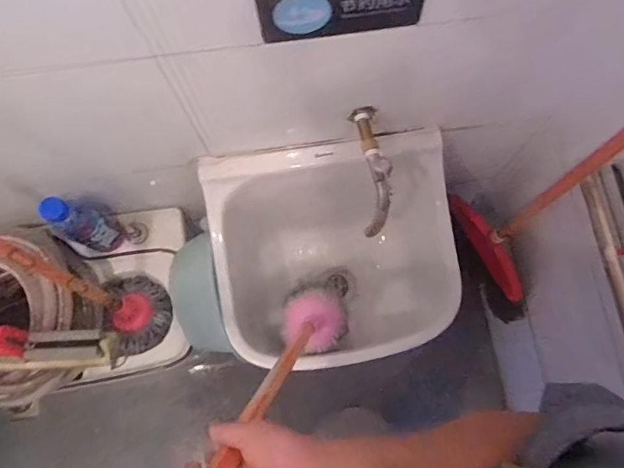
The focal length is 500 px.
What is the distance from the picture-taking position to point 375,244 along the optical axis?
1.027m

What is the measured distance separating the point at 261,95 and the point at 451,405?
2.846 ft

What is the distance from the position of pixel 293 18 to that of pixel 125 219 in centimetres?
60.1

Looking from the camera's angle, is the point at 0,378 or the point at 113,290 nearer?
the point at 0,378

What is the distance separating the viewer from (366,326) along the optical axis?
3.501 feet

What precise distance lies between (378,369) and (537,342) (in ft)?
1.283

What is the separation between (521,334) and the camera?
1.088 metres

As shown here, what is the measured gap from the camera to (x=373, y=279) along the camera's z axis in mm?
1051

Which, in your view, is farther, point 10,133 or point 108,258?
point 108,258

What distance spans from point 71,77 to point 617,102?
0.732 metres

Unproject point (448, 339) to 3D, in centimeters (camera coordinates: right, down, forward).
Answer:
(34.2, 26.3, 122.3)

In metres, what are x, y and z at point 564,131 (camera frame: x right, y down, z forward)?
(0.394, -0.160, 0.765)

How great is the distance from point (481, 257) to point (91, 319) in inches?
32.09

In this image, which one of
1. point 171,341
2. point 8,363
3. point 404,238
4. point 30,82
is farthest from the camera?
point 171,341

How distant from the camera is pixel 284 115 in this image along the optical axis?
2.751ft

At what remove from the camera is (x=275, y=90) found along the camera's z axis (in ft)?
2.653

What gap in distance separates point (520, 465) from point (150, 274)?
0.843m

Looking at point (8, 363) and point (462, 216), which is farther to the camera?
point (462, 216)

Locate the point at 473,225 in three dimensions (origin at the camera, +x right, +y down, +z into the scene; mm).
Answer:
(353, -18, 1075)

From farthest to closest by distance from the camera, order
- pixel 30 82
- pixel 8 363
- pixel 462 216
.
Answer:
pixel 462 216
pixel 8 363
pixel 30 82

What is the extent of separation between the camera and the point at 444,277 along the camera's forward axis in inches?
36.05

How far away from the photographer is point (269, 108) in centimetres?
82.5

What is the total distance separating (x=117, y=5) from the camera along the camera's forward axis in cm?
61.2
